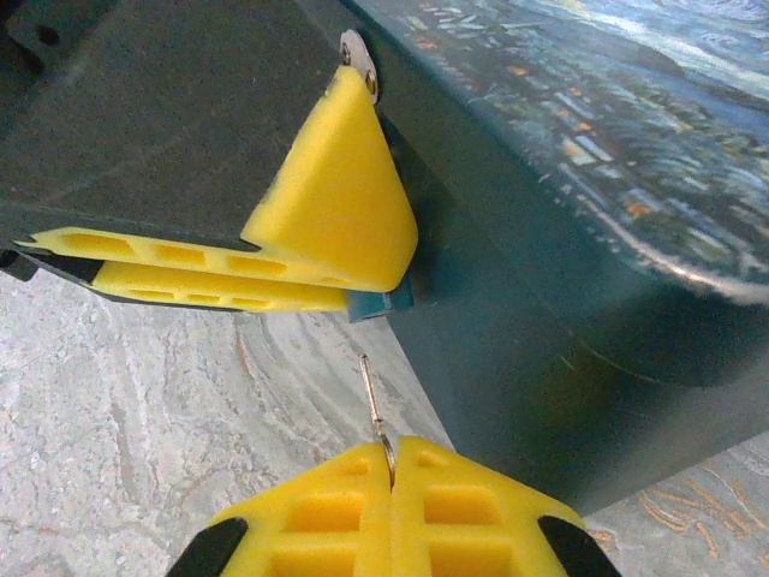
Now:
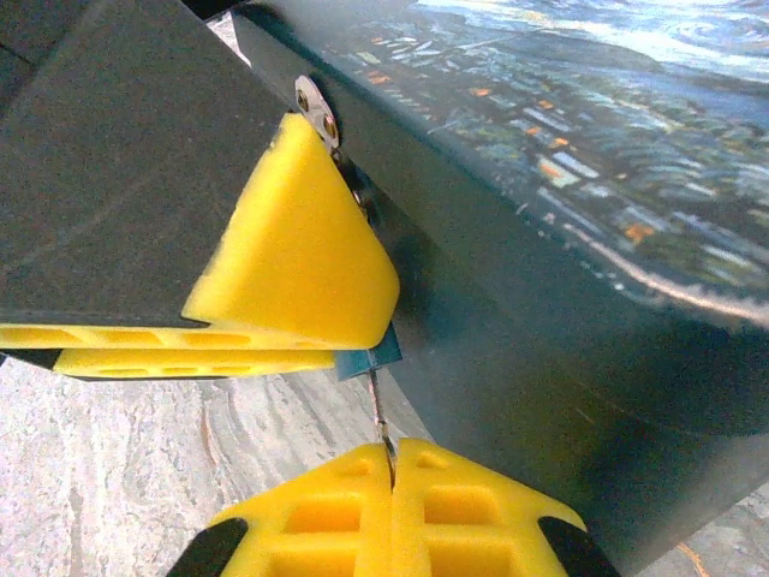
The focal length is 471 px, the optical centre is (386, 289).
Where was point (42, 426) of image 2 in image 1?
[73, 350]
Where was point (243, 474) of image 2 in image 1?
[281, 387]
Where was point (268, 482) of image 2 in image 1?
[306, 393]
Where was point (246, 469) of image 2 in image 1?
[284, 382]
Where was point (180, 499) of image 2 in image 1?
[222, 410]
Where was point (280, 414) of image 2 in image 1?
[313, 335]
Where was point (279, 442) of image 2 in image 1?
[314, 359]
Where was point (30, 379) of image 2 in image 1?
[55, 307]
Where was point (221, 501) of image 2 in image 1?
[263, 411]
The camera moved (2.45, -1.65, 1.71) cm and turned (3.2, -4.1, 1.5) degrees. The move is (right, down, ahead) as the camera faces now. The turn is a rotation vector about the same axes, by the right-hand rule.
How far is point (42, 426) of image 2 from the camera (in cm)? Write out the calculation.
Match in image 1: (73, 350)
Lens distortion: small
Without the rotation = (73, 350) rotated by (-3.2, 4.1, -1.5) degrees = (119, 381)
Parallax in x = 119 - 42 = 77 px
Pixels from centre = 119 - 386 = -267 px
Depth = (focal length * move right - pixels from centre * move ahead) / parallax = (471 * 2.45 - (-267) * 1.71) / 77 = (1153.95 - (-456.57)) / 77 = 1610.52 / 77 = 20.9 cm
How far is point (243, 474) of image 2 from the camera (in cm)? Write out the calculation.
Match in image 1: (281, 387)
Lens distortion: small
Without the rotation = (281, 387) rotated by (-3.2, 4.1, -1.5) degrees = (318, 416)
Parallax in x = 318 - 243 = 75 px
Pixels from centre = 318 - 386 = -68 px
Depth = (focal length * move right - pixels from centre * move ahead) / parallax = (471 * 2.45 - (-68) * 1.71) / 75 = (1153.95 - (-116.28)) / 75 = 1270.23 / 75 = 16.9 cm
